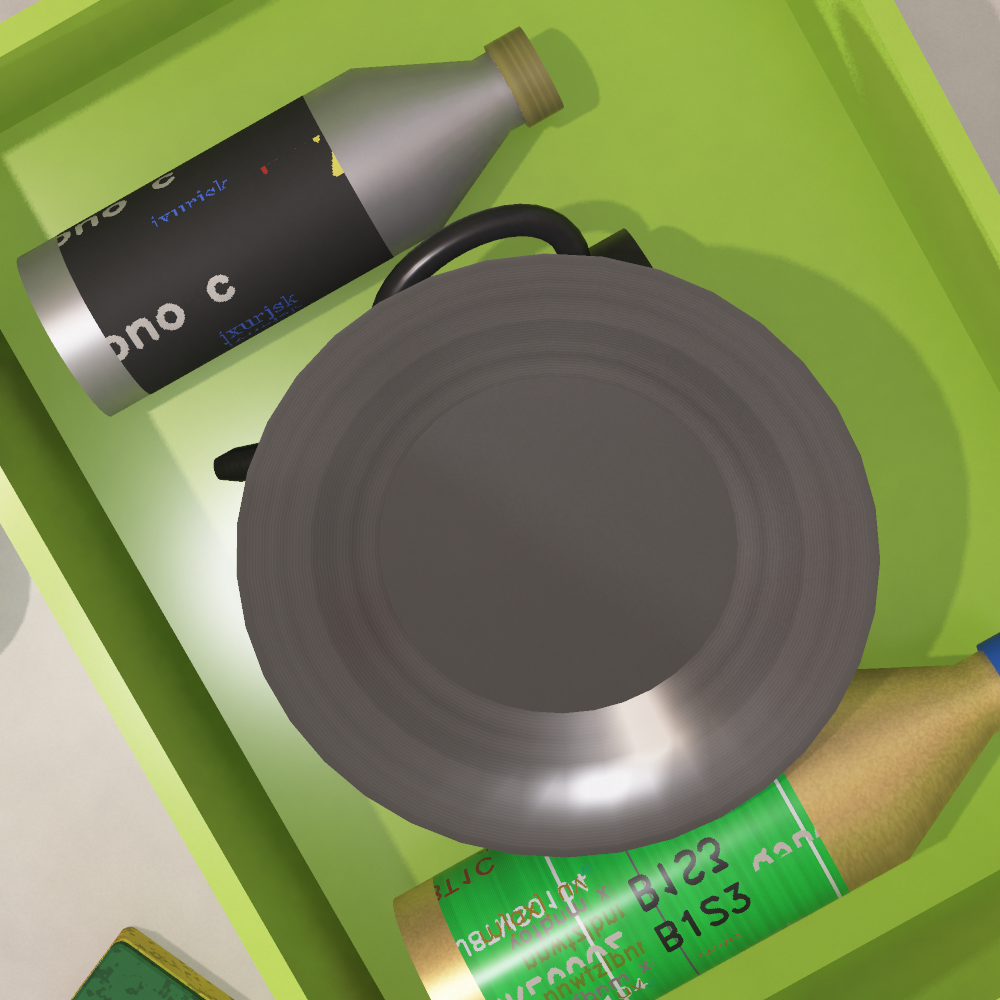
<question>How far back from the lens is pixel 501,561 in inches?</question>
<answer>About 30.5 in from the camera.</answer>
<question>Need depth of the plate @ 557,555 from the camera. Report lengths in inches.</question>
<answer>30.4 in.</answer>
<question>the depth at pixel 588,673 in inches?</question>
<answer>Somewhere near 30.9 in.</answer>
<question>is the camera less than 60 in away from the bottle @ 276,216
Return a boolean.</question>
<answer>true</answer>
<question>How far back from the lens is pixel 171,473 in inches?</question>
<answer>That's 33.6 in.</answer>
